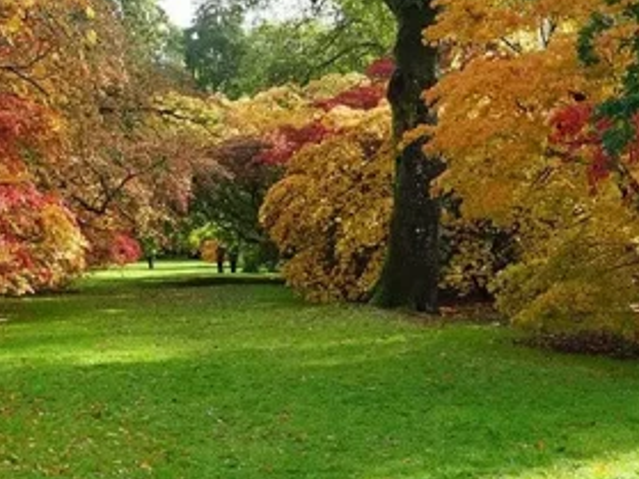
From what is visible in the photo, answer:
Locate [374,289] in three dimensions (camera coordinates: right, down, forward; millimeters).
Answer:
(1166, 1060, 20919)

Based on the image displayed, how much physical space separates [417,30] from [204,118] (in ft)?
18.0

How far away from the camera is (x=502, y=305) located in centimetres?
1499

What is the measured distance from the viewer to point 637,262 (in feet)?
42.9

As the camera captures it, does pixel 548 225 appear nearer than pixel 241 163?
Yes

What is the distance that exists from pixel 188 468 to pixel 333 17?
1720 cm

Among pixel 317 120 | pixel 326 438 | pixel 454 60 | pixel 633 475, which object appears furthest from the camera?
pixel 317 120

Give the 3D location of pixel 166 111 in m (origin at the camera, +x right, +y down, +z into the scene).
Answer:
(-3.14, -2.64, 21.02)

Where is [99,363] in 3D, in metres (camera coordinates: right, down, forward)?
(-2.97, 1.69, 13.88)

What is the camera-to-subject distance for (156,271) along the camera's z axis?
47427mm

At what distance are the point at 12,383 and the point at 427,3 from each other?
1066 cm

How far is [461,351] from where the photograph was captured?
1425 centimetres

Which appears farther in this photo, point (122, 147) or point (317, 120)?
point (317, 120)

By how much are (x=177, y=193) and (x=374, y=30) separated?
586cm

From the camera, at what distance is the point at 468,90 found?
1358cm

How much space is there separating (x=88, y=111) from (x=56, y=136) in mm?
2483

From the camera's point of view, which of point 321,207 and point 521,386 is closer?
point 521,386

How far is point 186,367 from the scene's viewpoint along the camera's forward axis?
13.2 meters

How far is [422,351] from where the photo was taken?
14.2 meters

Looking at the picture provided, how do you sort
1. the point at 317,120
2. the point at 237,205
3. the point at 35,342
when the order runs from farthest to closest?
the point at 237,205, the point at 317,120, the point at 35,342

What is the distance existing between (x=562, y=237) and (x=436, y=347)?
8.17ft

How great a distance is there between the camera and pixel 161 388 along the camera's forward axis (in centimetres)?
1187

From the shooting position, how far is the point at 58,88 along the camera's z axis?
9.63 m
